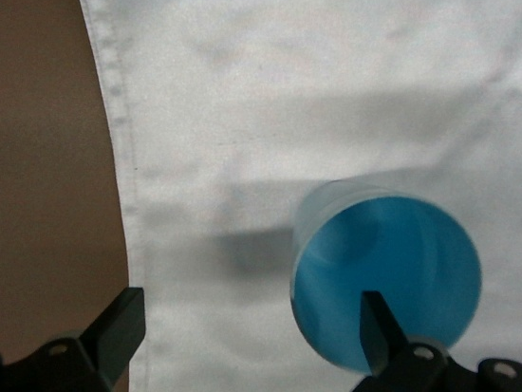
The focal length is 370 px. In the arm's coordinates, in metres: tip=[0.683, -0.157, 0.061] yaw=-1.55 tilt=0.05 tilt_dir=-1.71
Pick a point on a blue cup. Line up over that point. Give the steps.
Blue cup: at (386, 283)
Spot straight below the gripper: (254, 262)
Offset right in the picture ≈ 0.072 m
Offset up in the picture ≈ -0.006 m
Picture right, in the arm's axes = (cos(yaw), sin(yaw)) = (cos(-1.55), sin(-1.55)) = (0.021, -1.000)
Picture up, in the arm's axes = (-sin(yaw), cos(yaw)) = (1.000, 0.021)
Move = offset right × picture right + offset up × picture up = 0.072 × (0.021, -1.000) + (-0.006) × (1.000, 0.021) = (-0.004, -0.072) m
Target = tip + move = (0.683, -0.157) + (-0.004, -0.072) = (0.679, -0.229) m
Distance to move = √((-0.004)² + (-0.072)²) = 0.072 m
Lined up before the move (within 0.02 m)? 0.072 ≥ 0.02, so no
